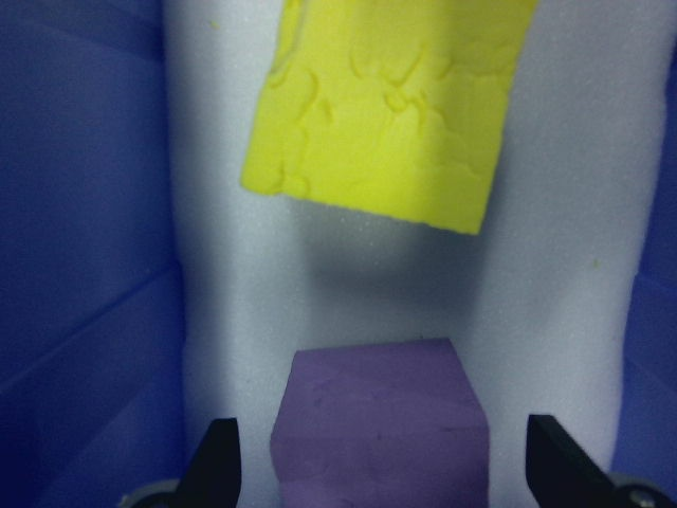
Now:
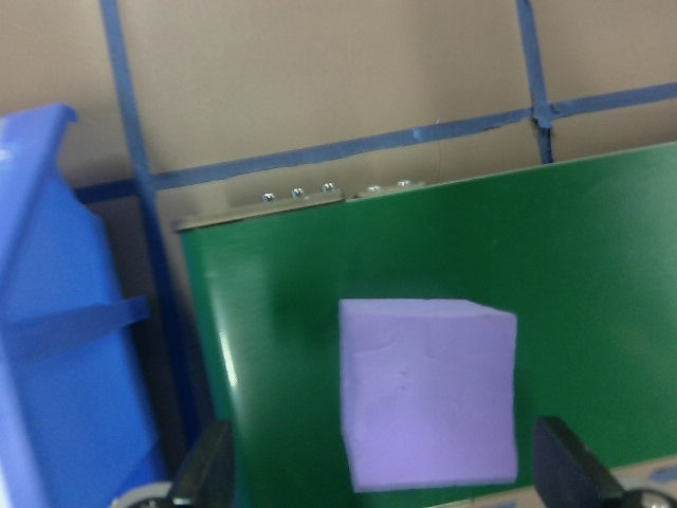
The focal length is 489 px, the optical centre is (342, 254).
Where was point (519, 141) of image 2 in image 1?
out of view
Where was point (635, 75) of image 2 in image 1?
out of view
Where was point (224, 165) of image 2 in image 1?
out of view
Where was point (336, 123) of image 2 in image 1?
out of view
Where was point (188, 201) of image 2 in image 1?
out of view
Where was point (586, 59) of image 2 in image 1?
out of view
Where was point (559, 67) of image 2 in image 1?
out of view
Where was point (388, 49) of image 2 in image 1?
out of view
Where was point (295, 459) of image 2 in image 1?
out of view
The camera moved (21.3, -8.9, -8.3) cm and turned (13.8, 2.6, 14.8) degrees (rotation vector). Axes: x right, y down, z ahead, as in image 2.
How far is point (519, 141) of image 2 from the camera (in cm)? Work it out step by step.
Same point in image 1: out of view, so can't triangulate
Estimated depth ≈ 30.1 cm
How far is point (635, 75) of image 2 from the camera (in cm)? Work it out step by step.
Same point in image 1: out of view, so can't triangulate
Estimated depth ≈ 30.2 cm
